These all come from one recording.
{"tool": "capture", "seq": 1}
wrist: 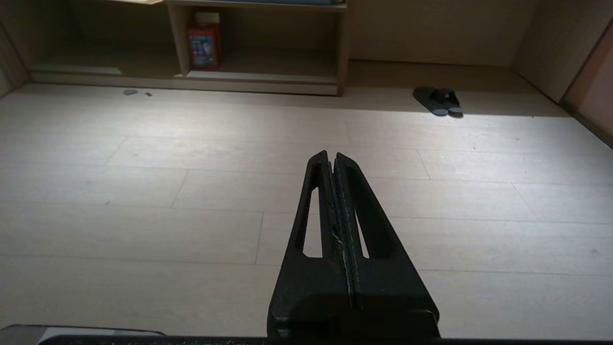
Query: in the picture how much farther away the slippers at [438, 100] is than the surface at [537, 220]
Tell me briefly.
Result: 58cm behind.
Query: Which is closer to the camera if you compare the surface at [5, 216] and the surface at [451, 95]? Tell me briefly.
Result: Going with the surface at [5, 216].
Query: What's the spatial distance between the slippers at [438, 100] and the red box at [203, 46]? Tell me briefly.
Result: About 125cm, straight-line.
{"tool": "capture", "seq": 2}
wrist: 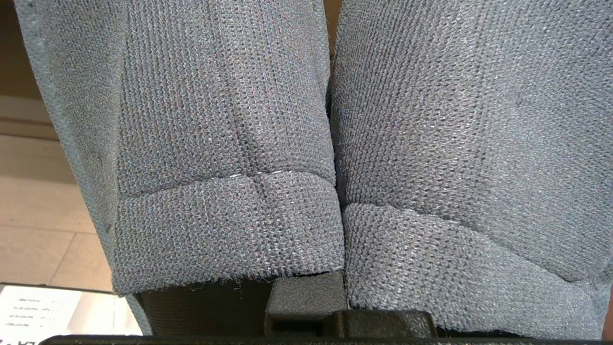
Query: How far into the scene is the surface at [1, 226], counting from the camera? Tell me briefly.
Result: 69cm.
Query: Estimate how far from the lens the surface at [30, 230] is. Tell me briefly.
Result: Looks like 69cm.
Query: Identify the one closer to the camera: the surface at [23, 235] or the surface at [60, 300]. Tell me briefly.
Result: It's the surface at [60, 300].
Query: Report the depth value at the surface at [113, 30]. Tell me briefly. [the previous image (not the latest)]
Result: I'd say 188cm.
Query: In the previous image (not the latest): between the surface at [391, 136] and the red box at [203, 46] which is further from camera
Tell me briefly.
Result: The red box at [203, 46] is further away.
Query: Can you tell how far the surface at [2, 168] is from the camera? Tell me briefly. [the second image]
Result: About 77cm from the camera.
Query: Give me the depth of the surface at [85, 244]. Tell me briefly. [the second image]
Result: It's 69cm away.
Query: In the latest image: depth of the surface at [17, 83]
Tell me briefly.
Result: Close to 83cm.
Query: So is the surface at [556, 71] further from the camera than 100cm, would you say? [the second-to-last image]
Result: Yes.
